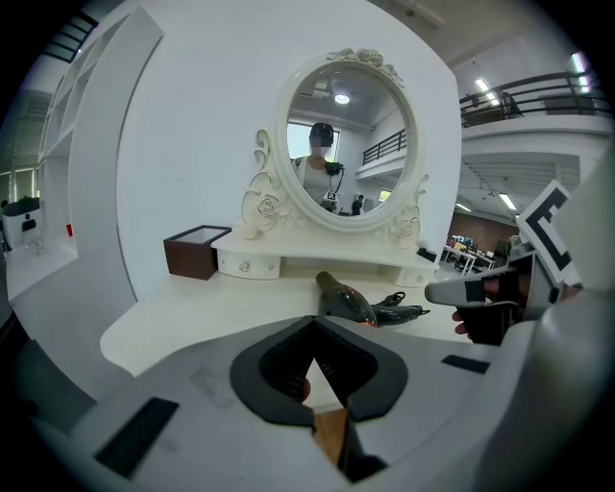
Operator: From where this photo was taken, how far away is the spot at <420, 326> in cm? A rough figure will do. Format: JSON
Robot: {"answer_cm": 27}
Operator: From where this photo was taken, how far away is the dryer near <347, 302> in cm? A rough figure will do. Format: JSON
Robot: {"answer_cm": 21}
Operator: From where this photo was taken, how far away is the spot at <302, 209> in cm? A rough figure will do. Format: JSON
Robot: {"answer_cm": 43}
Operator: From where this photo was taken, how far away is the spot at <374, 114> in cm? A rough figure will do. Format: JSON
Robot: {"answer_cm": 39}
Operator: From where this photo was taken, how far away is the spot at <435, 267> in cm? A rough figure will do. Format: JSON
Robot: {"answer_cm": 43}
